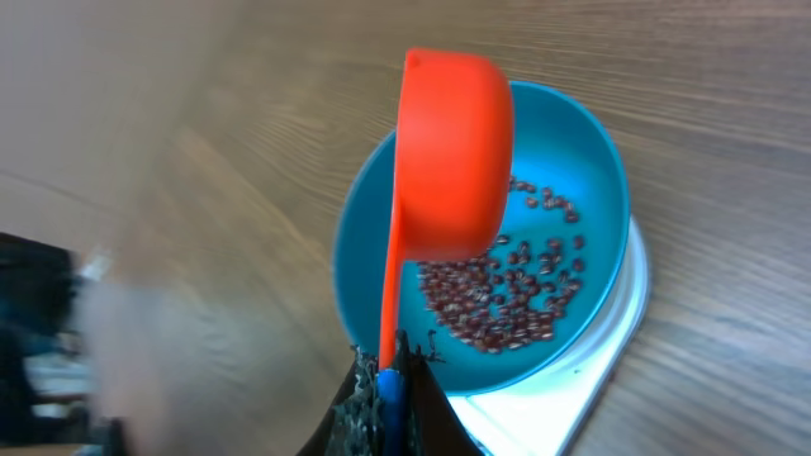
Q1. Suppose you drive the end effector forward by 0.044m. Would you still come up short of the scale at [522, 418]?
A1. Yes

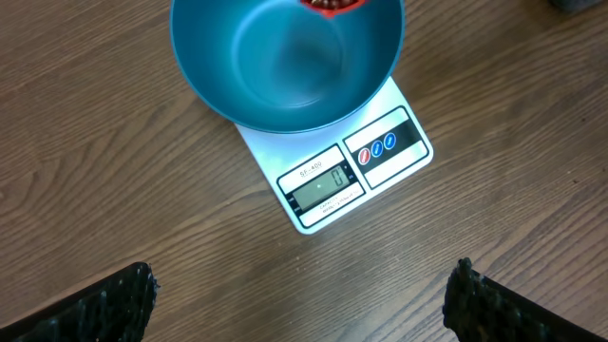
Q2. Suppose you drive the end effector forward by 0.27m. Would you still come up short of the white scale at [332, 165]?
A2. No

